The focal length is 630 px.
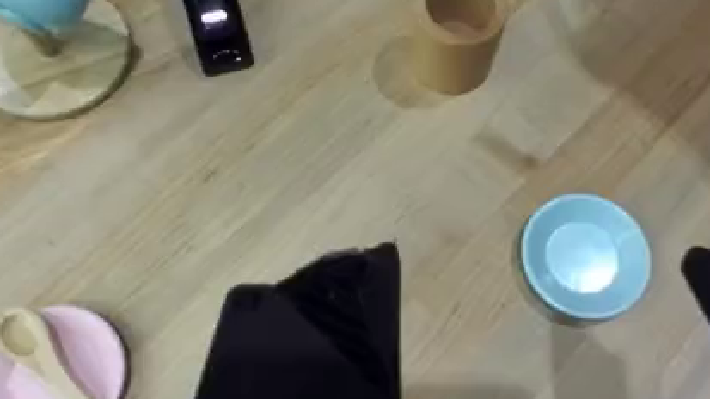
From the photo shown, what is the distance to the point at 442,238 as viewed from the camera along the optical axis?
1.270 feet

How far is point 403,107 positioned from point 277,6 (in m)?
0.120

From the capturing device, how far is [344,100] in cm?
42.5

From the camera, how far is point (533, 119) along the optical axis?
1.372 ft

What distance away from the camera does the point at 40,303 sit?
37.6 centimetres

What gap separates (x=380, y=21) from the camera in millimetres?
449

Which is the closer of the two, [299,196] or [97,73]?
[299,196]

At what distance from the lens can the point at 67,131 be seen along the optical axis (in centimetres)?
41.8

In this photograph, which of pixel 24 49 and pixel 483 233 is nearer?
pixel 483 233

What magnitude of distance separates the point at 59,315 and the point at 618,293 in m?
0.323

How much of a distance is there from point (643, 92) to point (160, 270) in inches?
13.41

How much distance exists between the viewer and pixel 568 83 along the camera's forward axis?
429mm

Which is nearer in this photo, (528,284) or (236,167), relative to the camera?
(528,284)

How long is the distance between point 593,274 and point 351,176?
16.3cm

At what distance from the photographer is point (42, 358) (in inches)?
13.60

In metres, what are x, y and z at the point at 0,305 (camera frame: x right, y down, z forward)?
(-0.203, 0.061, 0.376)

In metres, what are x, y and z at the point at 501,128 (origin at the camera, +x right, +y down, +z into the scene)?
(0.099, -0.048, 0.416)

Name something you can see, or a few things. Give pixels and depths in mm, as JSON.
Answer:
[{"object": "light blue plate", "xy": [585, 257], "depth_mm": 377}, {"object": "pink plate", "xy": [14, 398], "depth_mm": 351}]
